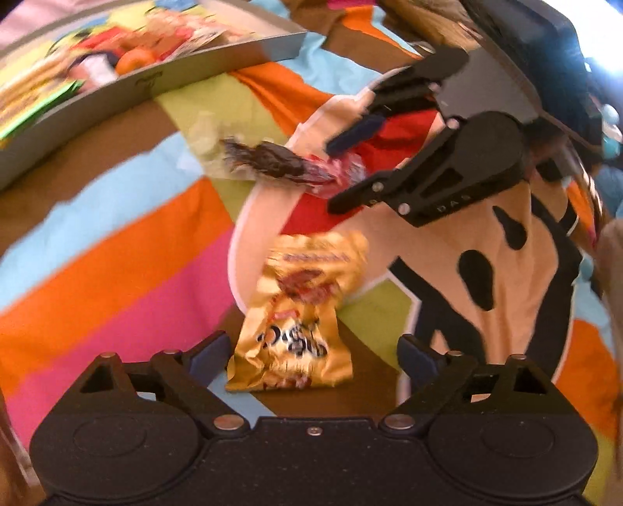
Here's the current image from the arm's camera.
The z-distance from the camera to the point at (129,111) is sixteen centimetres.
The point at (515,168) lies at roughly eleven centimetres from the camera.
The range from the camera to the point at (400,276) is eighteen centimetres.
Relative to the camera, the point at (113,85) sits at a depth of thirteen centimetres.
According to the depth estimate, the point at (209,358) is twelve centimetres from the camera.
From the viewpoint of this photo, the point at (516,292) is eighteen centimetres away.
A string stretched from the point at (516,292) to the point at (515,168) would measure eleven centimetres.
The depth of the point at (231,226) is eighteen centimetres.
